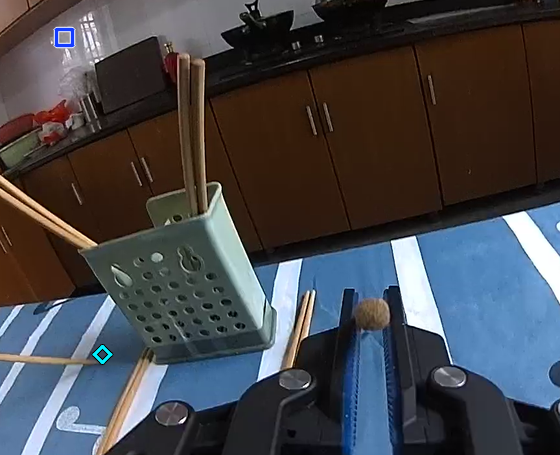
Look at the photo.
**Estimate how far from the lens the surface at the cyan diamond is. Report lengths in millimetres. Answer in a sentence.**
The depth is 421 mm.

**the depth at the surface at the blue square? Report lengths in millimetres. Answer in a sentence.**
The depth is 1906 mm.

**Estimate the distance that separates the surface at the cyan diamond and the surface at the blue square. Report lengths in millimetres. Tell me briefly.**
Estimated: 2200 mm.

